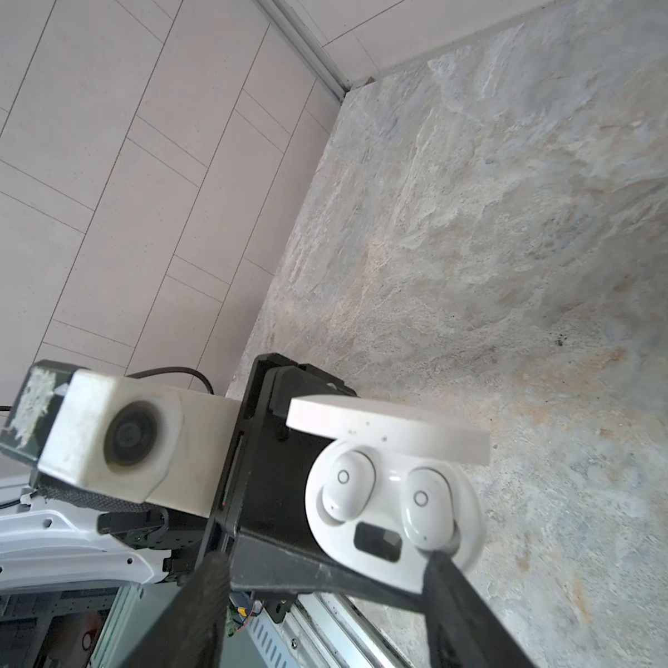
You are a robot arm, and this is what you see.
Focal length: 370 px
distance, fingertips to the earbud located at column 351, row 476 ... 1.4 in
